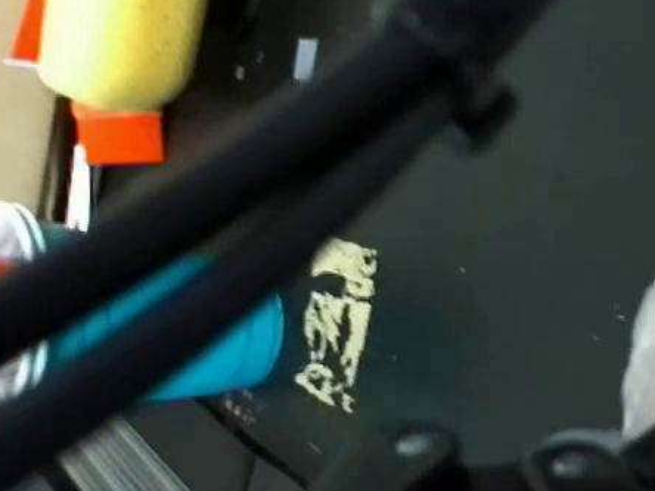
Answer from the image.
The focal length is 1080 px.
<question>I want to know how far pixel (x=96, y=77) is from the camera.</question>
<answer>Its depth is about 56.9 centimetres.</answer>
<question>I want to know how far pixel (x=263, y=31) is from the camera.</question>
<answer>Its depth is about 58.4 centimetres.</answer>
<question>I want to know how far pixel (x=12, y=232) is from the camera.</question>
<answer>Its depth is about 50.6 centimetres.</answer>
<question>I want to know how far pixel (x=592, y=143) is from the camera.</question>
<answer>Its depth is about 38.6 centimetres.</answer>
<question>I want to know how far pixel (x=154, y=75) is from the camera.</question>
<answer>Its depth is about 57.0 centimetres.</answer>
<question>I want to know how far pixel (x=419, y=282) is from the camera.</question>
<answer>Its depth is about 46.1 centimetres.</answer>
